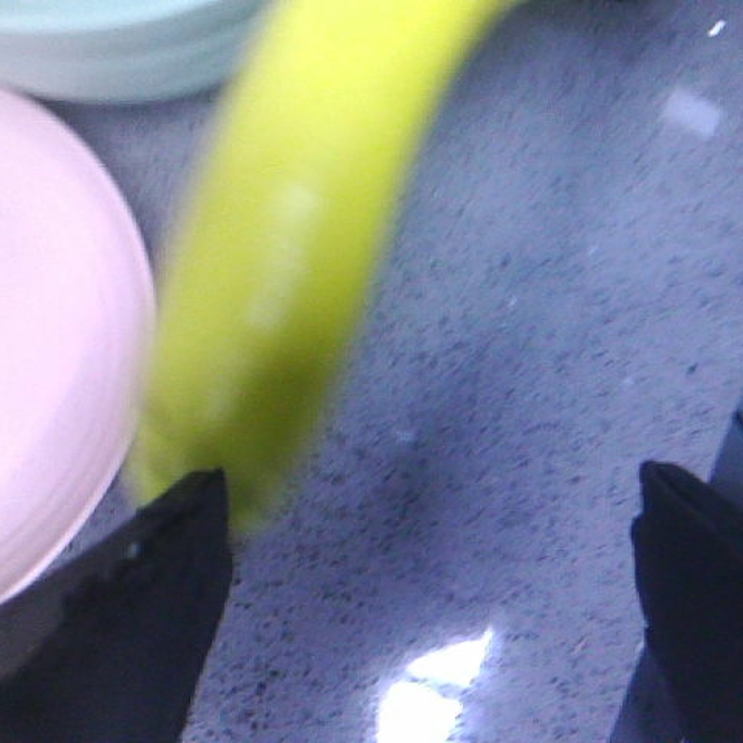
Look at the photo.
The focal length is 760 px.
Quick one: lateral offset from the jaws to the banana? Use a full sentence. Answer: In the left-right direction, the banana is displaced from the claw by 0.024 m to the left.
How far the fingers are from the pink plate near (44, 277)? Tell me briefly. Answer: Distance from the fingertips to the pink plate: 0.207 m.
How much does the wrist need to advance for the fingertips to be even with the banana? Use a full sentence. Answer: The banana lies ahead of the gripper tips, along the gripper axis, by 0.028 m.
